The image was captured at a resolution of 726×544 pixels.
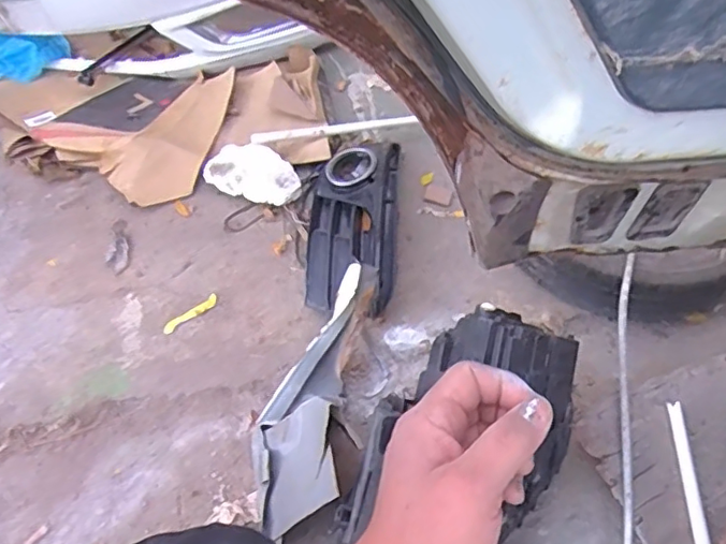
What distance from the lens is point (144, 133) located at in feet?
4.466

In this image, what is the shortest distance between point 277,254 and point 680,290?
0.763 meters

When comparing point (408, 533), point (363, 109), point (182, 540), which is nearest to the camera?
point (408, 533)

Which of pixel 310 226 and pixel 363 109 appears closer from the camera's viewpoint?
pixel 310 226

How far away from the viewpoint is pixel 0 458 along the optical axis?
0.968 m

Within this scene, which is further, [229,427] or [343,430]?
[229,427]

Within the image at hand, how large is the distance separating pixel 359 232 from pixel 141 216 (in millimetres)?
460

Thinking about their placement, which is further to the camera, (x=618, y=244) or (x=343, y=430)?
(x=343, y=430)

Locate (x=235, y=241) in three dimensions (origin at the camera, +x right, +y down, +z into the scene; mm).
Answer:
(-257, -60, 1258)

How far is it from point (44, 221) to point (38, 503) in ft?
2.008

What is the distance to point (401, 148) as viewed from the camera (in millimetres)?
1410

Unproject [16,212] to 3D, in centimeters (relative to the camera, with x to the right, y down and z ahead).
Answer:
(-73.1, -12.4, 132.6)

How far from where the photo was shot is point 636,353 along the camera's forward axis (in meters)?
1.154

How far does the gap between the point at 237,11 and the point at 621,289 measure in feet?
3.567

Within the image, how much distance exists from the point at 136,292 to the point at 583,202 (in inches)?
35.08

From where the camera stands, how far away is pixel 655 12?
1.179 feet

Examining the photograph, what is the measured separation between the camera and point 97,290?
117.1 centimetres

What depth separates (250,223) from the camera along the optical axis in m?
1.279

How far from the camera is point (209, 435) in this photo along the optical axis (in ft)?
3.269

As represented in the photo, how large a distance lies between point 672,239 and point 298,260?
742mm

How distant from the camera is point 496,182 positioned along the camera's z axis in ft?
1.707

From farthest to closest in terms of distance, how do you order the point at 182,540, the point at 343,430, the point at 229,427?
1. the point at 229,427
2. the point at 343,430
3. the point at 182,540

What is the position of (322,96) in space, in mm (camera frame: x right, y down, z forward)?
(-95, -428, 1502)
